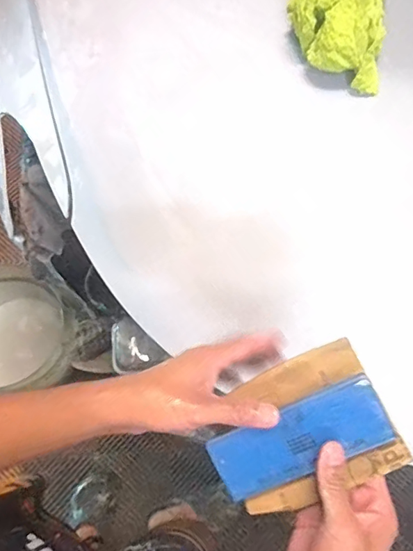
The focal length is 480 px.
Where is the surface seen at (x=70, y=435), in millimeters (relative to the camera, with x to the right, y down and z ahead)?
(-107, 126, 372)

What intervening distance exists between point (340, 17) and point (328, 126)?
0.12 metres

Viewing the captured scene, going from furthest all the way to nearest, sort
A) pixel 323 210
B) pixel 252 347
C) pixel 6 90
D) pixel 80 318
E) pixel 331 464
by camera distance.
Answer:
1. pixel 80 318
2. pixel 6 90
3. pixel 323 210
4. pixel 252 347
5. pixel 331 464

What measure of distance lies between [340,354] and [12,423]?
0.27 meters

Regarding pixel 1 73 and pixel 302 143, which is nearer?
pixel 302 143

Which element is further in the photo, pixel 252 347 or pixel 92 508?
pixel 92 508

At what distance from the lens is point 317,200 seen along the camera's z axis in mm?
648

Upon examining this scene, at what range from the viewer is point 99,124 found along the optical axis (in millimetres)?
673

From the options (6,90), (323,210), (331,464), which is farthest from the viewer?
(6,90)

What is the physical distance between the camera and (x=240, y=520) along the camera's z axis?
123.6 cm

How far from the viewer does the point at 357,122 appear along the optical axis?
0.64 meters

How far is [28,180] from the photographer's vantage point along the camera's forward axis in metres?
0.81

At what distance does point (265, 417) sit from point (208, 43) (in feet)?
1.68

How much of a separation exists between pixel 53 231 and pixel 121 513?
778 millimetres

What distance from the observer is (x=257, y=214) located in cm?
65.2

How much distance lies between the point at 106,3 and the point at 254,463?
60.1cm

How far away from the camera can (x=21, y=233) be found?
825mm

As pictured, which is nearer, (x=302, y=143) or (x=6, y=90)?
(x=302, y=143)

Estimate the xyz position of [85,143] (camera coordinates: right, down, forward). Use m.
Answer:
(-0.167, -0.180, 0.674)

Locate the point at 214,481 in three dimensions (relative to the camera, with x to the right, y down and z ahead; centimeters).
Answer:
(2.2, 55.0, 124.9)

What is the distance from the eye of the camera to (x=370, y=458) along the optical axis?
1.242ft

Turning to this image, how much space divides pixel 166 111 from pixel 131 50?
9.0 cm

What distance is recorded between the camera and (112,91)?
671mm
